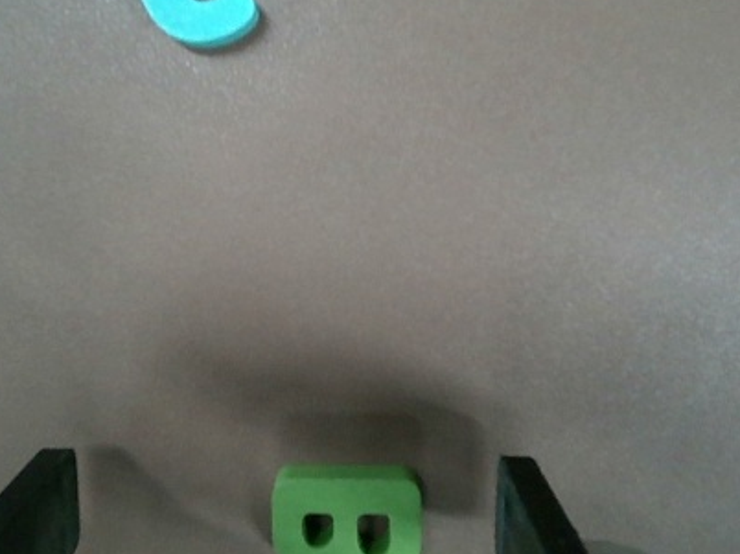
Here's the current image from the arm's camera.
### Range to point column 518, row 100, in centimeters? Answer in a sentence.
The distance between the lens and point column 518, row 100 is 14.7 cm.

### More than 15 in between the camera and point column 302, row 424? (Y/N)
N.

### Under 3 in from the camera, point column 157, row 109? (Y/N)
N.

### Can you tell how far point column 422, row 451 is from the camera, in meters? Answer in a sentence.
The camera sees point column 422, row 451 at a depth of 0.159 m.

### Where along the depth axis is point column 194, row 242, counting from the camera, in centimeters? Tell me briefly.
Point column 194, row 242 is at a depth of 15.1 cm.

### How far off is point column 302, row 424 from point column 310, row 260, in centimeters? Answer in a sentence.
The direct distance between point column 310, row 260 and point column 302, row 424 works out to 3.6 cm.

